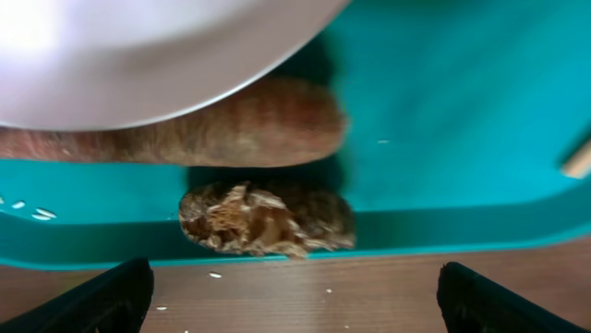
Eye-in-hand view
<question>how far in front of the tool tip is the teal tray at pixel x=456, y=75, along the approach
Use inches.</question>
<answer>Roughly 1.2in.</answer>
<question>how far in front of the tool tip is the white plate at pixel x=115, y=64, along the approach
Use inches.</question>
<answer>Roughly 0.6in.</answer>
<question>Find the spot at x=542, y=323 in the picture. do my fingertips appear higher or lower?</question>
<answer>In the picture, the fingertips appear higher than the spot at x=542, y=323.</answer>
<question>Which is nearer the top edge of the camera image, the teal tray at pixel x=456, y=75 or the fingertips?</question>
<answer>The teal tray at pixel x=456, y=75 is closer to the top edge than the fingertips.</answer>
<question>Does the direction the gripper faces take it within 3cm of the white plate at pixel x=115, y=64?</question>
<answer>No</answer>
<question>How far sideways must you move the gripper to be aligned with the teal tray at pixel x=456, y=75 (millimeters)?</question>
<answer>Something like 54mm to the right.</answer>
